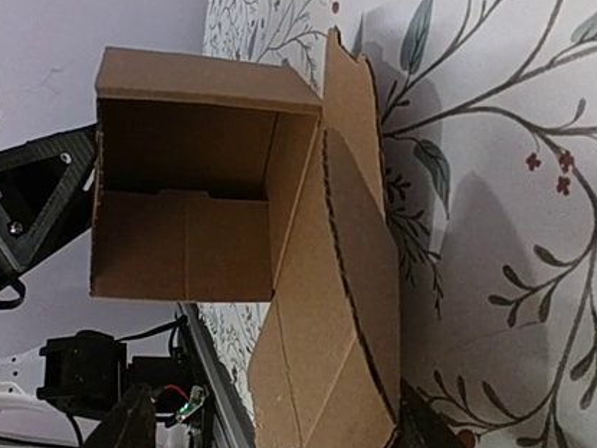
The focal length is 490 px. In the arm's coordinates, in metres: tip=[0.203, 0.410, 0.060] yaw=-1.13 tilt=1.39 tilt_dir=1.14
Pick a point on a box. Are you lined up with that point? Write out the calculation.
Box: pixel (240, 189)
Spot straight below the gripper: (470, 381)
Gap right in the image ≈ -0.161 m
Gap up in the image ≈ 0.107 m
Image right, in the arm's axes = (cos(yaw), sin(yaw)) = (cos(-1.13), sin(-1.13)) = (0.427, -0.904)
Image up, in the arm's axes = (-sin(yaw), cos(yaw)) = (0.904, 0.427)
Move = gap right × image right + gap up × image up = -0.161 × (0.427, -0.904) + 0.107 × (0.904, 0.427) = (0.028, 0.191) m
Target = tip + move = (0.203, 0.410) + (0.028, 0.191) = (0.231, 0.601) m
Distance to move = √(0.028² + 0.191²) = 0.193 m
Lined up (within 0.02 m)? 0.193 ≥ 0.02, so no
